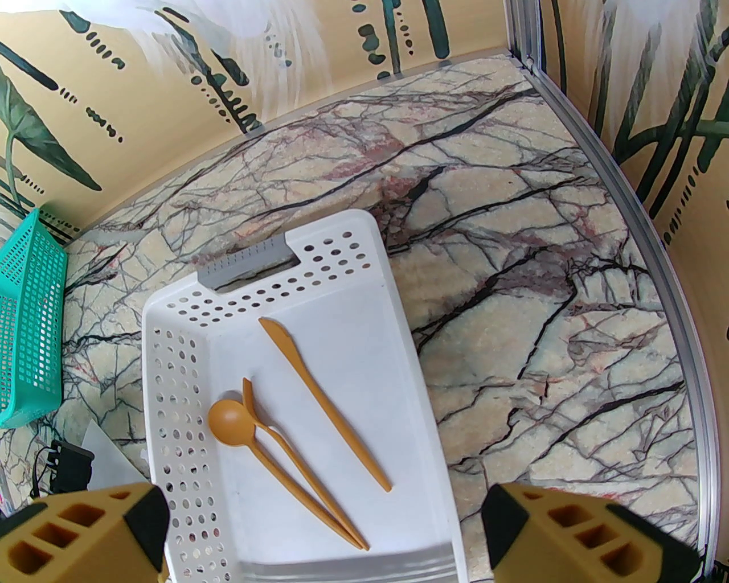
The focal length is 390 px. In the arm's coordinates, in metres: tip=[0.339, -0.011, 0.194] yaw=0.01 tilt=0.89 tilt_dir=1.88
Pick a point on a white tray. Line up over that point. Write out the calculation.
White tray: at (236, 527)
Spot straight below the gripper: (422, 447)
Gap right in the image ≈ -0.163 m
Gap up in the image ≈ -0.080 m
Image right, in the arm's axes = (cos(yaw), sin(yaw)) = (cos(0.01), sin(0.01)) = (1.000, 0.010)
Image up, in the arm's axes = (-sin(yaw), cos(yaw)) = (-0.010, 1.000)
Move = gap right × image right + gap up × image up = -0.163 × (1.000, 0.010) + (-0.080) × (-0.010, 1.000) = (-0.162, -0.082) m
Goal = tip + move = (0.339, -0.011) + (-0.162, -0.082) = (0.177, -0.093) m
Length of the move = √((-0.162)² + (-0.082)²) = 0.182 m
Lined up before the move (within 0.02 m)? 0.182 ≥ 0.02, so no
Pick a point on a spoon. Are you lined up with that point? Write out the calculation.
Spoon: at (231, 422)
Spot straight below the gripper: (422, 447)
Gap right in the image ≈ -0.162 m
Gap up in the image ≈ 0.021 m
Image right, in the arm's axes = (cos(yaw), sin(yaw)) = (cos(0.01), sin(0.01)) = (1.000, 0.010)
Image up, in the arm's axes = (-sin(yaw), cos(yaw)) = (-0.010, 1.000)
Move = gap right × image right + gap up × image up = -0.162 × (1.000, 0.010) + 0.021 × (-0.010, 1.000) = (-0.162, 0.019) m
Goal = tip + move = (0.339, -0.011) + (-0.162, 0.019) = (0.177, 0.008) m
Length of the move = √((-0.162)² + 0.019²) = 0.163 m
Lined up (within 0.02 m)? 0.163 ≥ 0.02, so no
